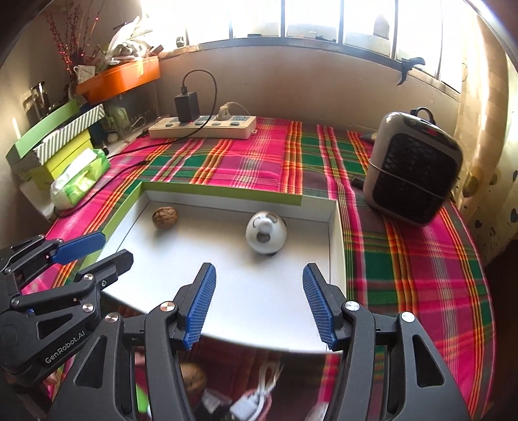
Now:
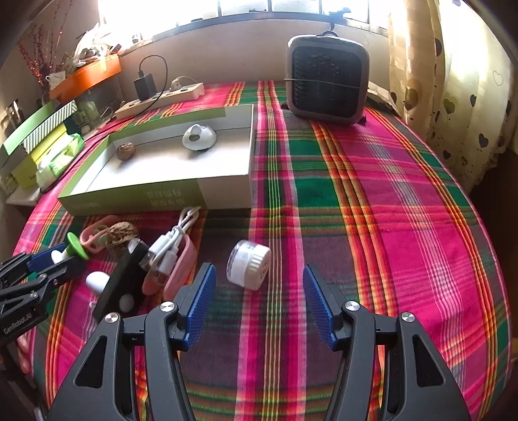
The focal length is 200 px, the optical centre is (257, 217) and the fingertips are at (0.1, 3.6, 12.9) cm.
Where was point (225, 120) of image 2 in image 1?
[298, 210]
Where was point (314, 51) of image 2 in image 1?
[415, 144]
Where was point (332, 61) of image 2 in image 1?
[428, 160]
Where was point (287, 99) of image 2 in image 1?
[365, 184]
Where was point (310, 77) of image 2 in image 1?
[401, 173]
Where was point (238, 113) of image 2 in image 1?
[316, 205]
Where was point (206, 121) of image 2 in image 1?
[274, 206]
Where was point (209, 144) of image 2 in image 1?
[279, 246]
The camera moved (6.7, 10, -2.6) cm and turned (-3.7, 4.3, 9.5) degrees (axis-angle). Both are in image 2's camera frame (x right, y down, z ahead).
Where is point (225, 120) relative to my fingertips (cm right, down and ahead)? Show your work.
Same point in image 1: (298, 210)
Lens distortion: too large to triangulate
Estimated depth ≈ 23.9 cm
Right of the camera ≈ -4.2 cm
Down from the camera ≈ -12.7 cm
Offset = (right, down, depth) - fingertips = (-4.2, -12.7, 23.9) - (0.1, 3.6, 12.9) = (-4.3, -16.3, 11.0) cm
Between the fingers? no
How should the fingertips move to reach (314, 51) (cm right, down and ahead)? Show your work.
Same point in image 1: (415, 144)
Lens distortion: too large to triangulate
Estimated depth ≈ 18.2 cm
Right of the camera ≈ 7.3 cm
Down from the camera ≈ -21.4 cm
Offset = (right, down, depth) - fingertips = (7.3, -21.4, 18.2) - (0.1, 3.6, 12.9) = (7.2, -25.0, 5.3) cm
Between the fingers? no
